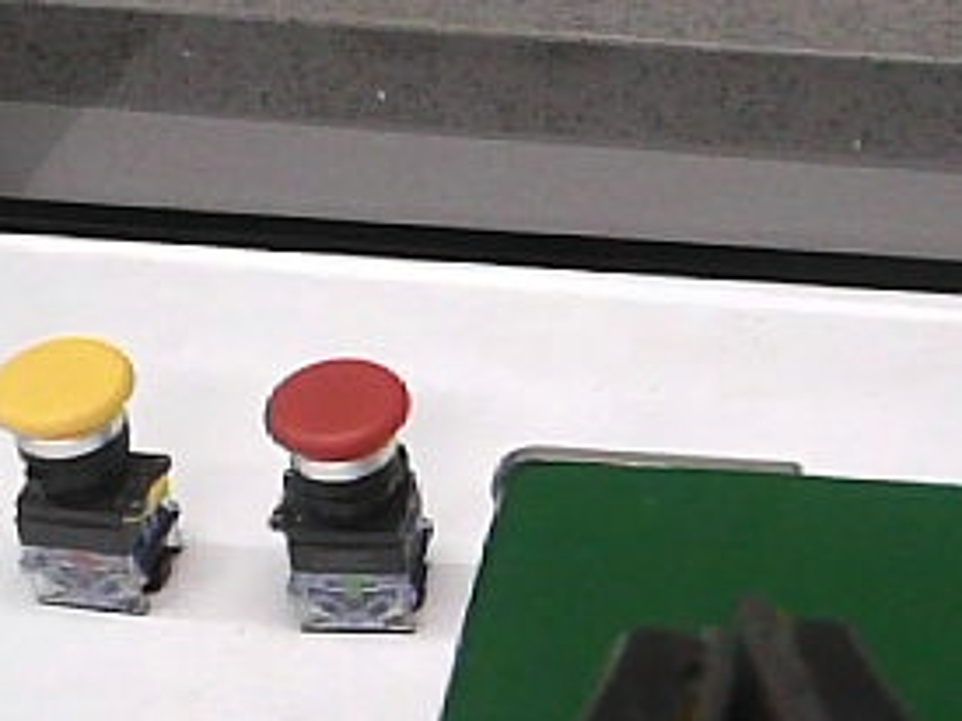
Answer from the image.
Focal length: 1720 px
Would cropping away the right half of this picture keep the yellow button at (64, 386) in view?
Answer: yes
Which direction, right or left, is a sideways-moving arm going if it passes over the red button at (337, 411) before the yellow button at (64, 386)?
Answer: left
